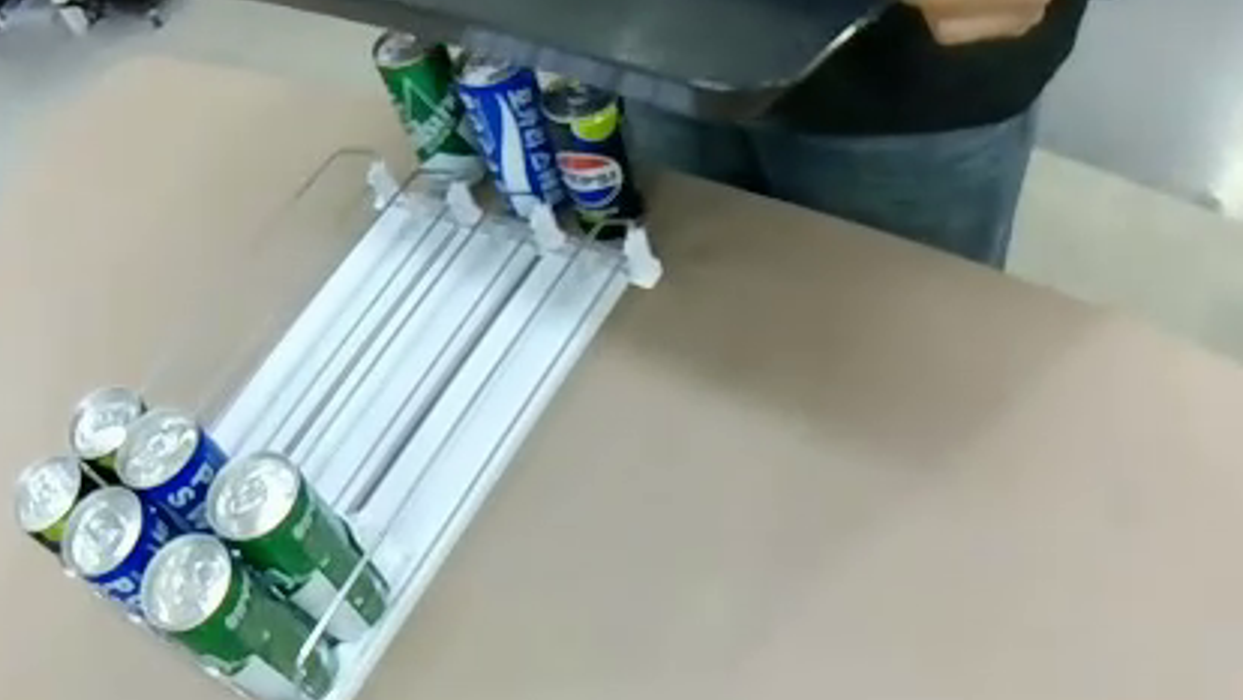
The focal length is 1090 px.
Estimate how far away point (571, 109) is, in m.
0.656
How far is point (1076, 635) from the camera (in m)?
0.529
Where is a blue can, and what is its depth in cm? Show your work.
Position in the image: (166, 458)
Edges: (154, 499), (202, 434)
Size in pixels = √((202 − 154)² + (499 − 434)²) = 81 px
Actual size ≈ 4.3 cm
Depth = focal length × actual size ÷ size in pixels = 1090 × 4.3 ÷ 81 = 57.9 cm
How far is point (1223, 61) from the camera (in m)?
1.821
